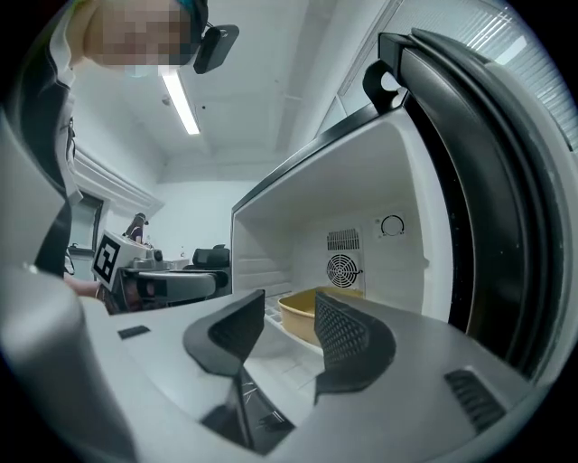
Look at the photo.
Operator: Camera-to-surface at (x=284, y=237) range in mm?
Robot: 436mm.
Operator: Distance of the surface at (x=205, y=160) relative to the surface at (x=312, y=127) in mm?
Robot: 2533mm.
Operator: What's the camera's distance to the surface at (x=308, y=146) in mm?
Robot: 145mm.
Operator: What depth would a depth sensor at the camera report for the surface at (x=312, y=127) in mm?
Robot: 1554mm.
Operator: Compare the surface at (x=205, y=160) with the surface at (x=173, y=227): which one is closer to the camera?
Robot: The surface at (x=173, y=227).
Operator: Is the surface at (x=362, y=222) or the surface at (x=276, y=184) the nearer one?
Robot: The surface at (x=276, y=184).
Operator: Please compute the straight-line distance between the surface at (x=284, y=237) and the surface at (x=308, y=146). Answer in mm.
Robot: 319mm.
